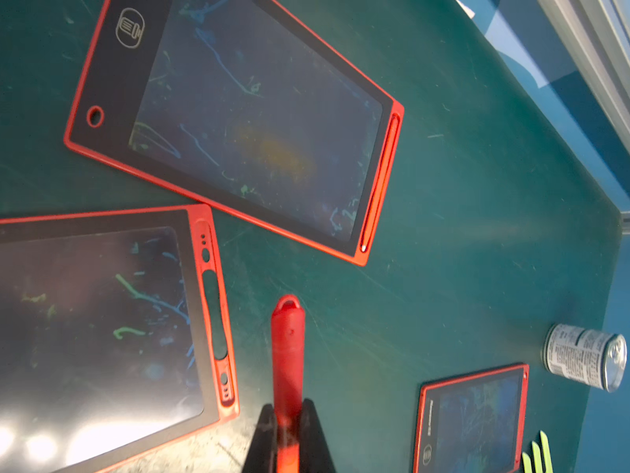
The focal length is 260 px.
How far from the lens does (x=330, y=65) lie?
0.719ft

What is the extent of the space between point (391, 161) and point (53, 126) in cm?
24.0

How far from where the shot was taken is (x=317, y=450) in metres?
0.066

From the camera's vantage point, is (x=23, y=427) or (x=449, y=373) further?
(x=449, y=373)

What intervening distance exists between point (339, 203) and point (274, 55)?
0.360 feet

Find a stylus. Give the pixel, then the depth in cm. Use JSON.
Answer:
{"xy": [288, 348], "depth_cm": 7.8}

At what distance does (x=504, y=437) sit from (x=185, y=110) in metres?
0.511

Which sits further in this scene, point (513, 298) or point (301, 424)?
point (513, 298)

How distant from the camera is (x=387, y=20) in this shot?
253mm

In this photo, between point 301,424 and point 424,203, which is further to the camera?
point 424,203

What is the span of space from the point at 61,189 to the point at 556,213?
0.566 meters

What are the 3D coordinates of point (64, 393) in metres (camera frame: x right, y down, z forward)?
(-0.138, 0.080, 0.125)

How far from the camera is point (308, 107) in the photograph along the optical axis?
20.8cm

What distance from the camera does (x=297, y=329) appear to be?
0.079 m

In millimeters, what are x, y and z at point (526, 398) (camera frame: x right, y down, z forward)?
(298, 217, 399)

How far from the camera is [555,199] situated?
0.425m

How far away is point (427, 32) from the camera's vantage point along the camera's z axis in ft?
0.916

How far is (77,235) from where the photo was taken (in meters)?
0.131
